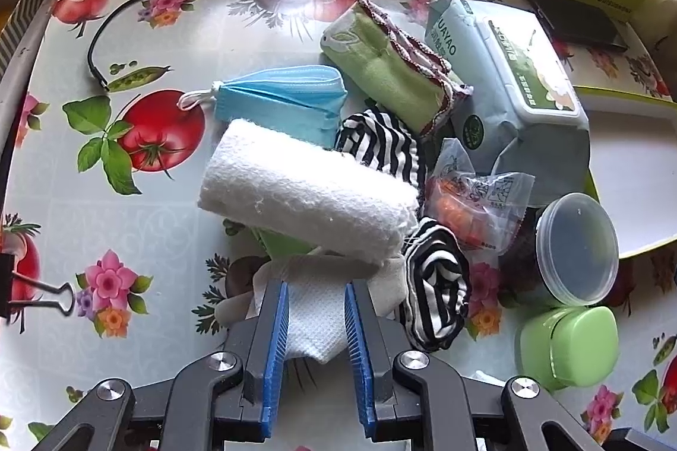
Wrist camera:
Which 3D move takes the white towel at [263, 178] to the blue face mask at [297, 101], stated as camera left/right, up/down and forward/back distances?
1.3 centimetres to the right; 5.3 centimetres up; 6.0 centimetres forward

With the gripper fingers opening to 2 centimetres, is the white towel at [263, 178] too wide to fit between them?
Yes

